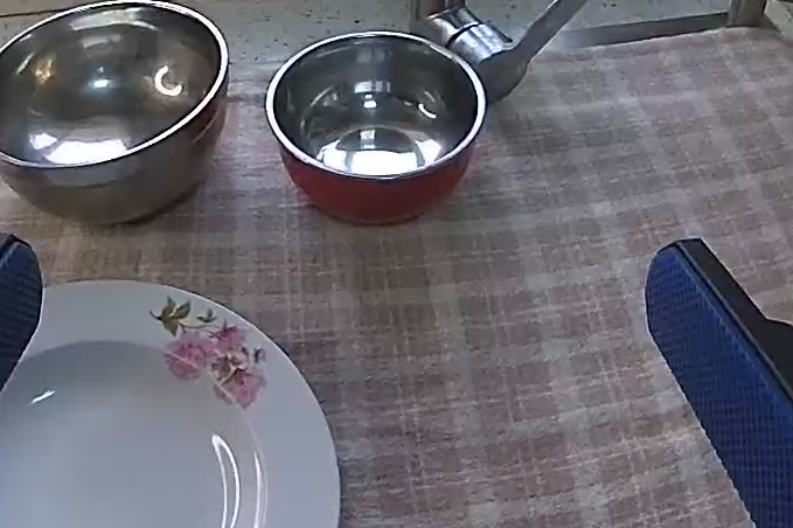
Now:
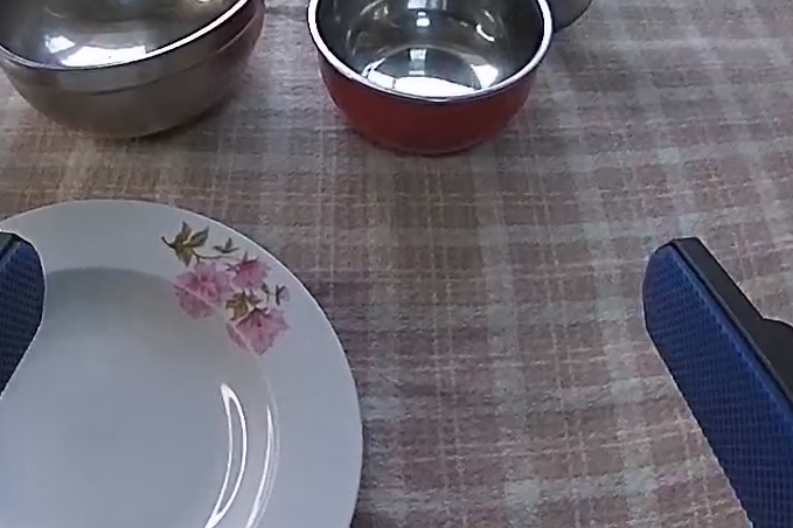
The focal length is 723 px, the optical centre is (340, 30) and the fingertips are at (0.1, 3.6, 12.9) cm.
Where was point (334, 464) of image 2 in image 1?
[316, 499]
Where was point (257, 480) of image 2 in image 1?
[251, 518]
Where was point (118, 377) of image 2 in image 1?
[116, 436]
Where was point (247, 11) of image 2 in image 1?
[212, 106]
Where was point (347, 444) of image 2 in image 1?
[326, 481]
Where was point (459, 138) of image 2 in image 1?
[409, 207]
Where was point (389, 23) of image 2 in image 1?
[339, 108]
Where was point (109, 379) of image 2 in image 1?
[108, 437]
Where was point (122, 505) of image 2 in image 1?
out of view
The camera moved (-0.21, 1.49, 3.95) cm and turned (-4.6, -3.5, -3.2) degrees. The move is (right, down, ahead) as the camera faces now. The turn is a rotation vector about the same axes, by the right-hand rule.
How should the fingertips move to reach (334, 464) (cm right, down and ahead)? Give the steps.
In image 1: (316, 499)
Lens distortion: too large to triangulate
Depth ≈ 21.0 cm
Right of the camera ≈ -0.2 cm
Down from the camera ≈ 14.5 cm
Offset = (right, down, depth) − fingertips = (-0.2, 14.5, 21.0) − (0.1, 3.6, 12.9) = (-0.3, 10.9, 8.1) cm
Between the fingers? no
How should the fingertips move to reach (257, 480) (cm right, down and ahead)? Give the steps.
In image 1: (251, 518)
Lens distortion: too large to triangulate
Depth ≈ 21.3 cm
Right of the camera ≈ -2.8 cm
Down from the camera ≈ 15.5 cm
Offset = (right, down, depth) − fingertips = (-2.8, 15.5, 21.3) − (0.1, 3.6, 12.9) = (-2.9, 11.9, 8.4) cm
Between the fingers? no
